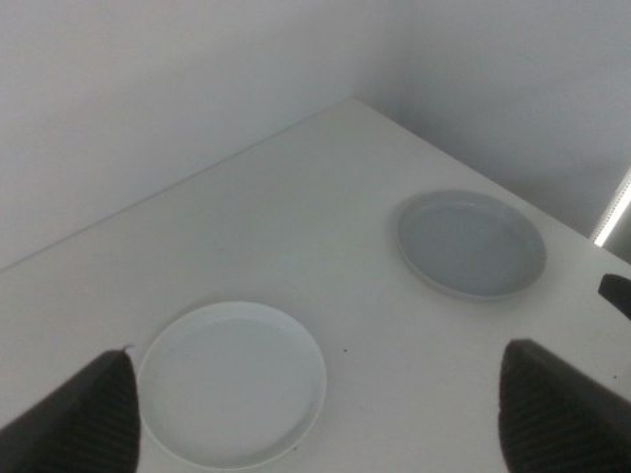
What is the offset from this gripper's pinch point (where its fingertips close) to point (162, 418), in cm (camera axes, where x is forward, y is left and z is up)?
(45.9, 15.1, -14.8)

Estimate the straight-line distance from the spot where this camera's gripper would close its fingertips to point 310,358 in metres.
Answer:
0.52

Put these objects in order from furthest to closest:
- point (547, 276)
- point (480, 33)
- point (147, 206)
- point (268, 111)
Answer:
point (480, 33) > point (268, 111) > point (147, 206) > point (547, 276)

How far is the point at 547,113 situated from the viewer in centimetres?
90.6

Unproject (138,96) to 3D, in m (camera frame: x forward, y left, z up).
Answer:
(0.689, 0.205, 0.162)

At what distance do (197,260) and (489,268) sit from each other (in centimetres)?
35.6

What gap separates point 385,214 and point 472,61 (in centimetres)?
34.5

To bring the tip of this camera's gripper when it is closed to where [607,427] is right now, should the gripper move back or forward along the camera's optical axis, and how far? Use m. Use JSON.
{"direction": "back", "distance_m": 0.036}

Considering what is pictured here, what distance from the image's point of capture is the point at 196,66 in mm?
724

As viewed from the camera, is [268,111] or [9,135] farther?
[268,111]

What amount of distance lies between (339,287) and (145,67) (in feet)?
1.10

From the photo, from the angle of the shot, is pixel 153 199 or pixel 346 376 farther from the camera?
pixel 153 199

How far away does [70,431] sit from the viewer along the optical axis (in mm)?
88

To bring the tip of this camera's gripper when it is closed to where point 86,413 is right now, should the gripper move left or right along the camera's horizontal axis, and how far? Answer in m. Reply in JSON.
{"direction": "left", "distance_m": 0.037}

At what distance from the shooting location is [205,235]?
2.467 feet

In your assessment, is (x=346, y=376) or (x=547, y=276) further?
(x=547, y=276)

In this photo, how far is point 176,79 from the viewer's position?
71.3cm

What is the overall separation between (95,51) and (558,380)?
0.62 metres

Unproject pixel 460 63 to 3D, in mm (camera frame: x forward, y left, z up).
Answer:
(982, -237, 283)

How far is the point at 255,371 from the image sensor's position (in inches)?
24.42

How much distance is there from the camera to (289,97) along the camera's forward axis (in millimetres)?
879

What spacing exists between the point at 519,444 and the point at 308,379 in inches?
20.53

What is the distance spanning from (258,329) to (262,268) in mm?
89

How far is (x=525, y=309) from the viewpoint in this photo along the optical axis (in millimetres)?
694

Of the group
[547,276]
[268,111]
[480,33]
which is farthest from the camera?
[480,33]

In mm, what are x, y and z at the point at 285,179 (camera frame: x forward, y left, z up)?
(830, 41, 80)

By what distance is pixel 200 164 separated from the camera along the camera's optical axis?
828 millimetres
